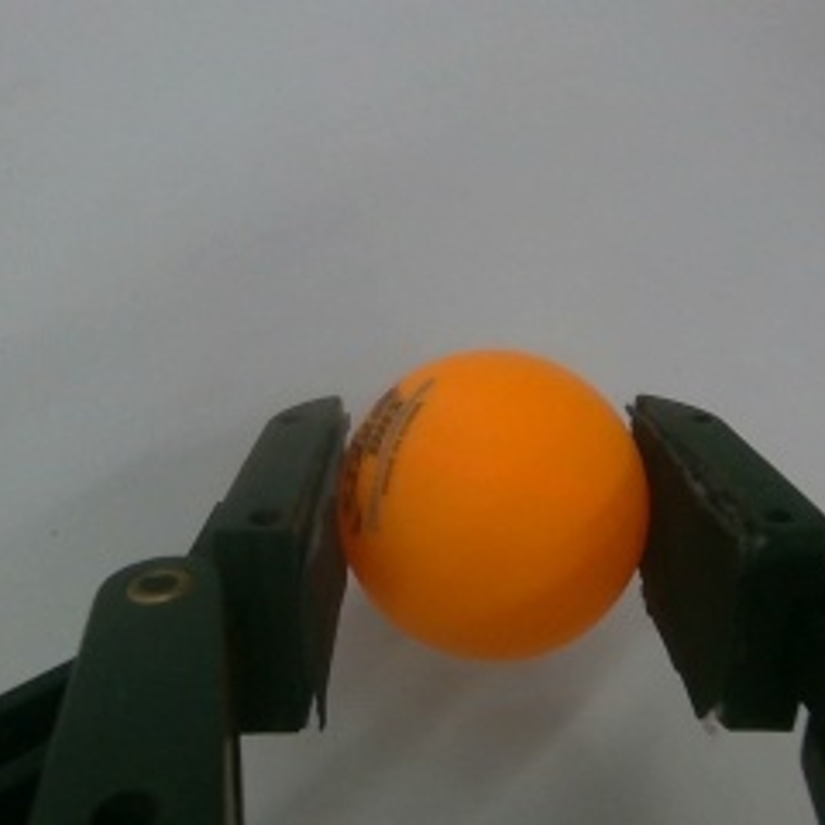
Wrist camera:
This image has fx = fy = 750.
The distance between the camera and the orange ball comes out to 7.1 cm.
The orange ball measures 3.2 cm across.
